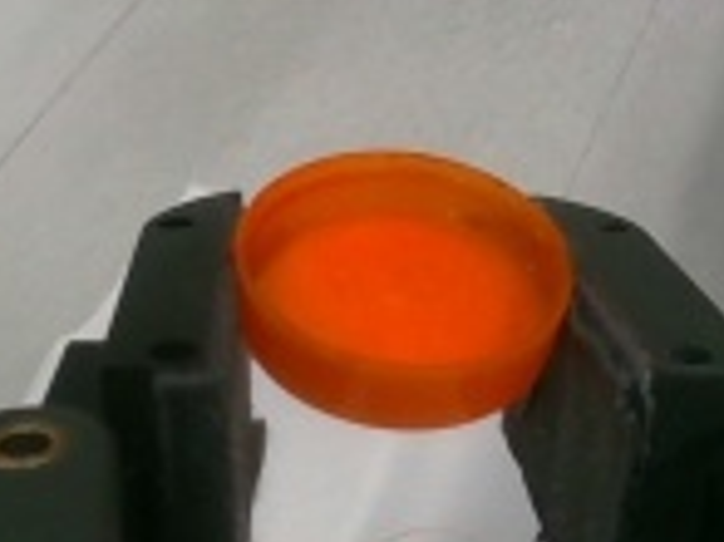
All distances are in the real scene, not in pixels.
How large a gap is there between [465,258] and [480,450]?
80 millimetres

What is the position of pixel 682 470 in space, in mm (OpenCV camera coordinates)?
(20, 13, 68)

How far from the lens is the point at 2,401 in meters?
0.159

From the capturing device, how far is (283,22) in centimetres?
21.3

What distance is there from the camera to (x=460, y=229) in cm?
8.3

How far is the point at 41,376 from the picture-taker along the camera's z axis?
161 millimetres

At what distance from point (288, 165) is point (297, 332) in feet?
0.384

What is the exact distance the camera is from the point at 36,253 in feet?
0.580

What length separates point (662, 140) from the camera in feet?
0.646

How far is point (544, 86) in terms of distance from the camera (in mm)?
205

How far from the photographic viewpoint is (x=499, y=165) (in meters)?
0.192

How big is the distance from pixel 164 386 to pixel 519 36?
6.34 inches

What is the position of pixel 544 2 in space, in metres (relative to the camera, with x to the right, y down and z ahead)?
(0.035, -0.052, 0.219)

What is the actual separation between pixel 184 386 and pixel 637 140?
0.147 metres
